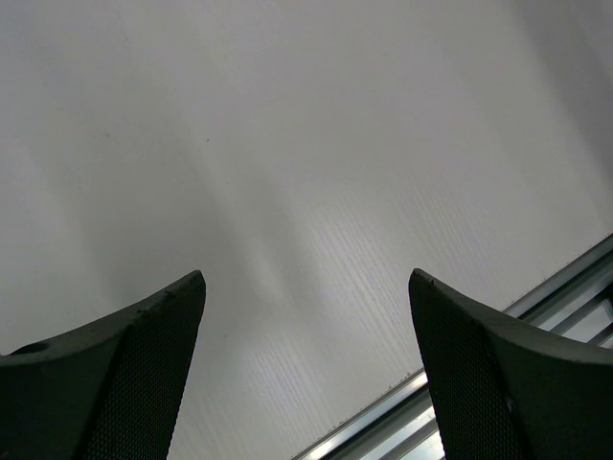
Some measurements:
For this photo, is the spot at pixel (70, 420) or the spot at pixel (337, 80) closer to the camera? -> spot at pixel (70, 420)
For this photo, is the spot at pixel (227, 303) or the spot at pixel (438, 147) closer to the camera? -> spot at pixel (227, 303)
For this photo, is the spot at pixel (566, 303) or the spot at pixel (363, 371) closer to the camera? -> spot at pixel (363, 371)
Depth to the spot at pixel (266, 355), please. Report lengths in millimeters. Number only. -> 267
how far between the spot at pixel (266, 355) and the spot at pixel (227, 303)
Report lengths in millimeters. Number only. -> 46
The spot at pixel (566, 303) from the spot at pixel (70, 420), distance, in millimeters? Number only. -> 376
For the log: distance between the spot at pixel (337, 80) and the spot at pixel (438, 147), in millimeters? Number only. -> 102
